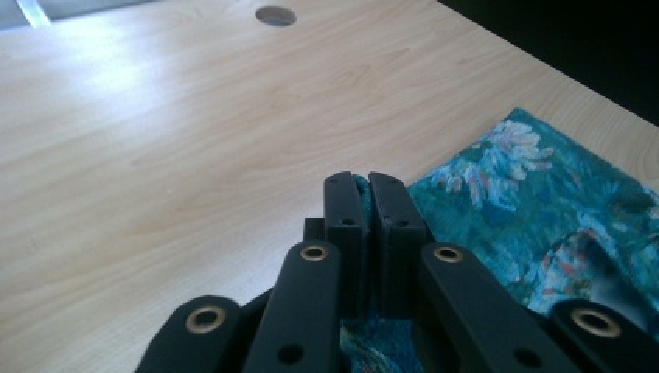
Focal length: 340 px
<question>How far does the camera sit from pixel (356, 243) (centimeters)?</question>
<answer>about 7.9 centimeters</answer>
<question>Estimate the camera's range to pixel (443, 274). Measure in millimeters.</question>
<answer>about 66 millimeters</answer>
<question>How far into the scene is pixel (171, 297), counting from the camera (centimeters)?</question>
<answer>about 19.6 centimeters</answer>
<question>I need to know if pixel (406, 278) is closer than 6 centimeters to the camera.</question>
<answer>no</answer>
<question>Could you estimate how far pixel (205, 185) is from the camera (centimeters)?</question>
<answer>about 24.6 centimeters</answer>
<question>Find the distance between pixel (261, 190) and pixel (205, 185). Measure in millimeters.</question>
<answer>about 40 millimeters</answer>
